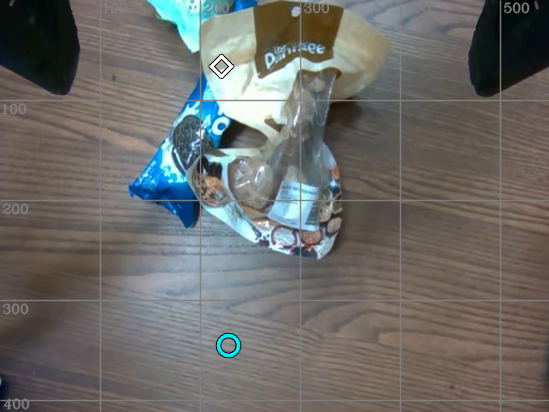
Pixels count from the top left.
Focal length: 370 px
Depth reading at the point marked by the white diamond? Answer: 29.0 centimeters.
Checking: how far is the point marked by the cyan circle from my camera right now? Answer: 32.0 centimeters.
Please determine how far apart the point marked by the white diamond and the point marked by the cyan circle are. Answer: 23.0 centimeters.
